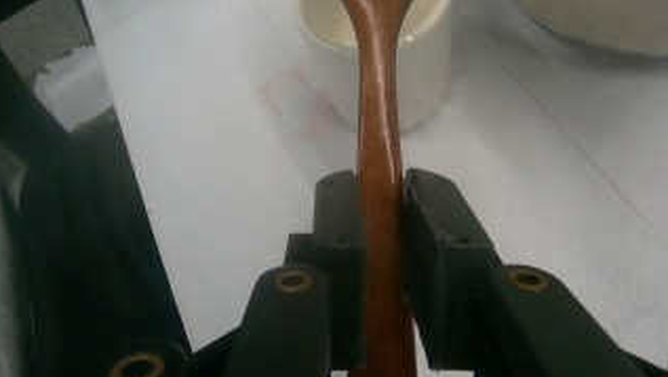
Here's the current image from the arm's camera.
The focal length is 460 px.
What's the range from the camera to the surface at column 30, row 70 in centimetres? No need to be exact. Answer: 102
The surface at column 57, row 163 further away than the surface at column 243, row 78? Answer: Yes
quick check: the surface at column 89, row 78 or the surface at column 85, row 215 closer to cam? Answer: surface at column 85, row 215
